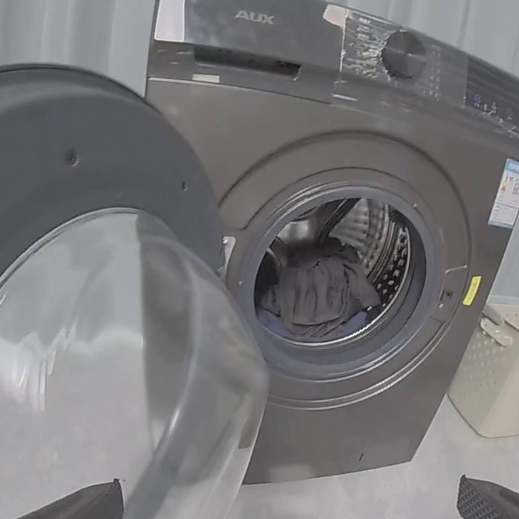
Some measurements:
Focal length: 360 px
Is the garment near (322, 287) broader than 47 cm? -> No
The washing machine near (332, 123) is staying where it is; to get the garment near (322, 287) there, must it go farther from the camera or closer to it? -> Closer
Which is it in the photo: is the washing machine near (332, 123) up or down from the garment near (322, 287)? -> Up
